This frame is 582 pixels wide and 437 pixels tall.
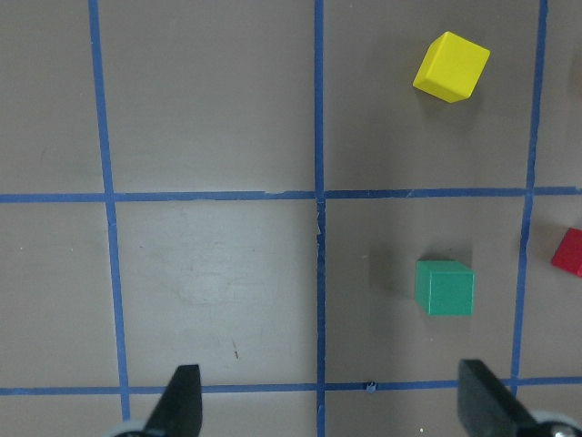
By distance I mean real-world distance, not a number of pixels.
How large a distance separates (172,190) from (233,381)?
0.783 feet

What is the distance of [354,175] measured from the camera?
0.474 metres

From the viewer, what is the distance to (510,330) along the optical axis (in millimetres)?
506

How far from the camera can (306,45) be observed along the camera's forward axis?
45.1 centimetres

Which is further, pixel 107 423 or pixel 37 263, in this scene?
pixel 107 423

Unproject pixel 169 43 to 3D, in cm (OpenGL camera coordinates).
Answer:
(-13.2, 18.8, -44.8)

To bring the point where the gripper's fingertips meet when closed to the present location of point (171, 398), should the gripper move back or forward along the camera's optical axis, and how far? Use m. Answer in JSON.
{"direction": "back", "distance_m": 0.038}

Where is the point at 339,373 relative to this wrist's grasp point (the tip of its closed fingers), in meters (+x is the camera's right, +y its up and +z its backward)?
(0.044, -0.128, -0.351)

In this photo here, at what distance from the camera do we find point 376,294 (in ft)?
1.627

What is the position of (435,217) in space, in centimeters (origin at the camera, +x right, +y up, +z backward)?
(16.2, 0.4, -48.3)

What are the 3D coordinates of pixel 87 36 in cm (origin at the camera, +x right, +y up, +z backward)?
(-21.8, 19.4, -44.5)

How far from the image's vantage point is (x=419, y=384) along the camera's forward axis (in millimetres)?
514

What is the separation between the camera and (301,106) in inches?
18.13

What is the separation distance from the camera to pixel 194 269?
19.18 inches

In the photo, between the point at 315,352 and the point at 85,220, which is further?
the point at 315,352

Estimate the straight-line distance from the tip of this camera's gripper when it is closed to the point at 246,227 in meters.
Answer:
0.331

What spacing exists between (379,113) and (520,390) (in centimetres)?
38.0

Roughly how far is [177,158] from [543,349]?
19.21 inches

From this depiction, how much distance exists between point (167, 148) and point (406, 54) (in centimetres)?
27.9

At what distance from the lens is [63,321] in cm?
49.3

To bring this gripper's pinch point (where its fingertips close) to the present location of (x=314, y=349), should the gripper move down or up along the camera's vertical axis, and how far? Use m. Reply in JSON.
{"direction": "down", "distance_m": 0.097}

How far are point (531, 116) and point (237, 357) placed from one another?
0.434 m

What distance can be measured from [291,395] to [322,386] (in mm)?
39

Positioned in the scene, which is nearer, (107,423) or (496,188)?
(496,188)

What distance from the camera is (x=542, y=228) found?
487mm
